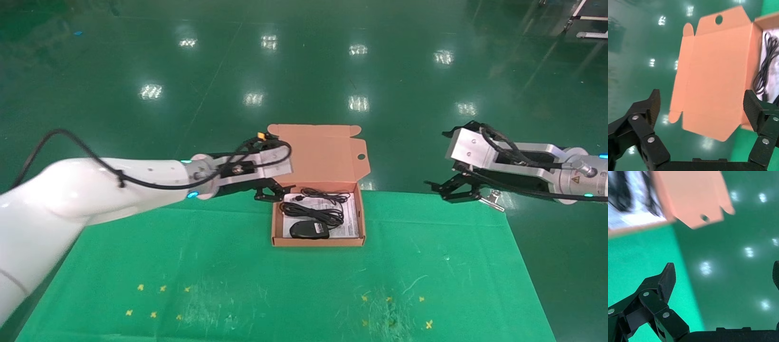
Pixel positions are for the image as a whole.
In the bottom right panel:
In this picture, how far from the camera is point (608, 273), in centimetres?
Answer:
37.3 centimetres
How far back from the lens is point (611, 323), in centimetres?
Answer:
8.4 centimetres
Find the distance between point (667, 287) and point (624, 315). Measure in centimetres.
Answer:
4.1 centimetres
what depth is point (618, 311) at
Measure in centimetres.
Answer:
9.2 centimetres
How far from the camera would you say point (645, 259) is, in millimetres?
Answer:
412 millimetres
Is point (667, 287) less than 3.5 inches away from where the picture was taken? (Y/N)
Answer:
N
